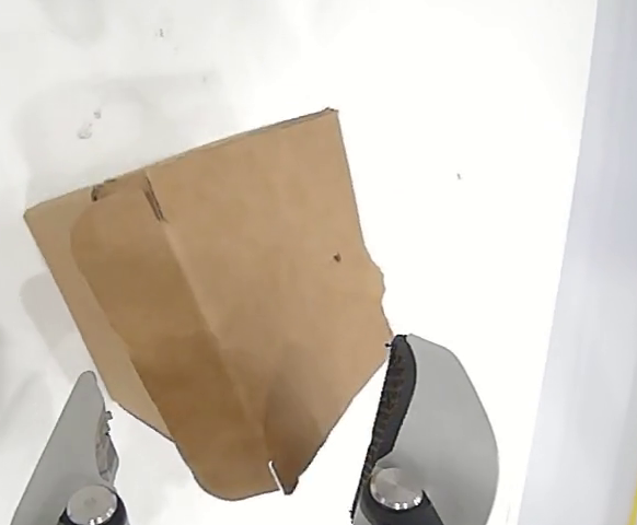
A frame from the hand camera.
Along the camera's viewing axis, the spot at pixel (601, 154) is 178.9 cm out.
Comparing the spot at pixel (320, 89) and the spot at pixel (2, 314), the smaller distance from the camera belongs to the spot at pixel (2, 314).
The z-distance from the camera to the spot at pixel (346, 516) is 28.9 cm.
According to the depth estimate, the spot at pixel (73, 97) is 19.6 cm from the camera.
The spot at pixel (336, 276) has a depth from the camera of 15.4 cm.
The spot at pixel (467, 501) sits 8.8 cm from the camera.
